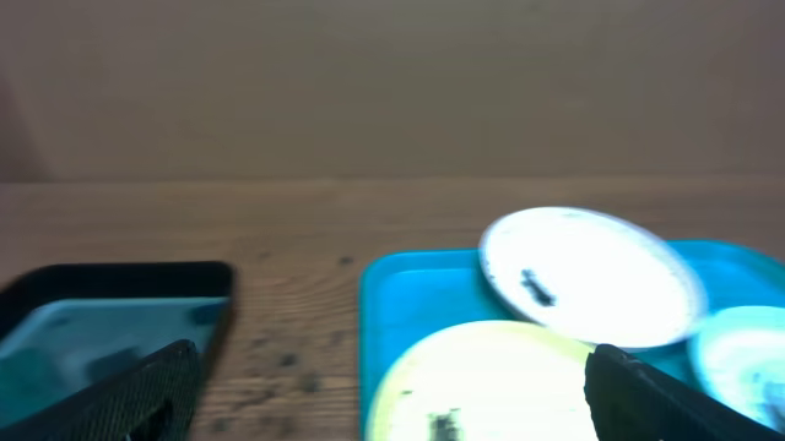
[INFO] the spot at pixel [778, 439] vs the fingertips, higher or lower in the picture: Lower.
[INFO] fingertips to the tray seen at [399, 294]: 28.1 cm.
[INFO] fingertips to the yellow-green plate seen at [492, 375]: 22.5 cm.
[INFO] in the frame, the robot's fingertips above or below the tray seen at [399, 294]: Below.
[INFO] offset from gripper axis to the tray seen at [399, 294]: 0.6 cm to the right, 15.4 cm down.
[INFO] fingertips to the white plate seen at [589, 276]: 34.3 cm.
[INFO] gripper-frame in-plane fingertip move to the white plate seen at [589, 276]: 18.8 cm to the right, 14.3 cm down.
